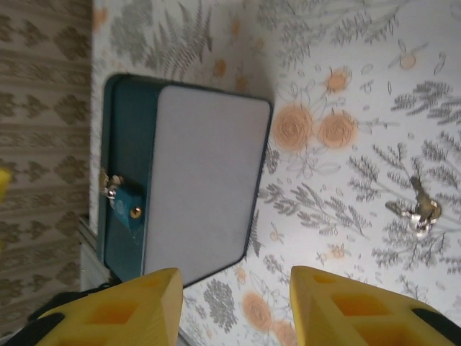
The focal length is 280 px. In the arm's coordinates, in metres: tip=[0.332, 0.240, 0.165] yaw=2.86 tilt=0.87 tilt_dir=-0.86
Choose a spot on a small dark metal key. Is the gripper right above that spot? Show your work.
Small dark metal key: at (418, 213)
Where the gripper would land: (383, 217)
Error right in the image: about 0.022 m
Error up in the image: about 0.005 m
Image right, in the arm's axes = (cos(yaw), sin(yaw)) = (cos(2.86), sin(2.86)) = (-0.961, 0.278)
Image up, in the arm's axes = (-sin(yaw), cos(yaw)) = (-0.278, -0.961)
Move = error right * image right + error up * image up = 0.022 * (-0.961, 0.278) + 0.005 * (-0.278, -0.961) = (-0.023, 0.001) m
Goal = tip + move = (0.332, 0.240) + (-0.023, 0.001) = (0.309, 0.241) m
Length of the move = sqrt((-0.023)^2 + 0.001^2) = 0.023 m
Lined up (within 0.02 m)? 0.023 >= 0.02, so no
